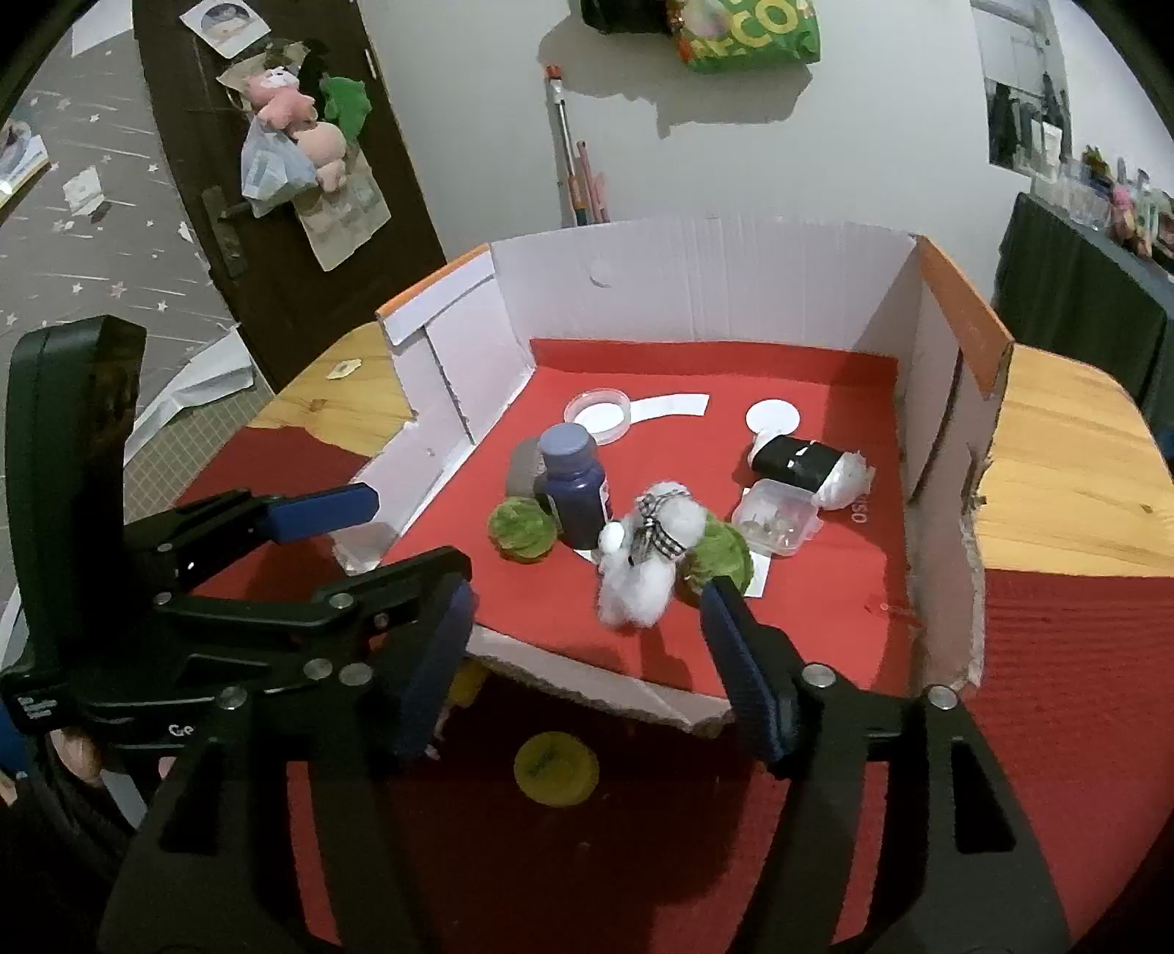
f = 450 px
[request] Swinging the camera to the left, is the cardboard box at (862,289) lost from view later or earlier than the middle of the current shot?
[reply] Earlier.
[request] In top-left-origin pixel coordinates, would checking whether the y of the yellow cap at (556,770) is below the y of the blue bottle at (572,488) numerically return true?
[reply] No.
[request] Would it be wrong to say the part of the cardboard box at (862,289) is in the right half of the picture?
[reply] No.
